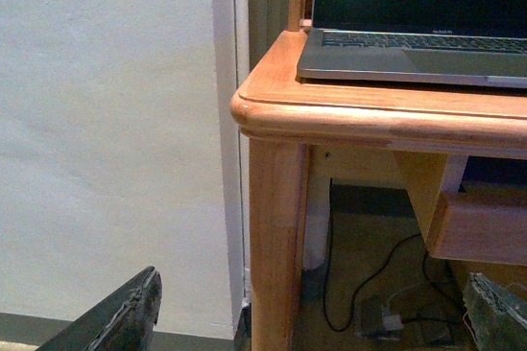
- Can you tell me the distance from the gripper's fingers to the desk leg at (276, 274)? Roughly is fine. Don't use digits.
- Twenty-four centimetres
- Do you know how far the fingertips are from the wooden drawer at (504, 227)? Roughly is fine. Don't use digits.
- Twenty-two centimetres
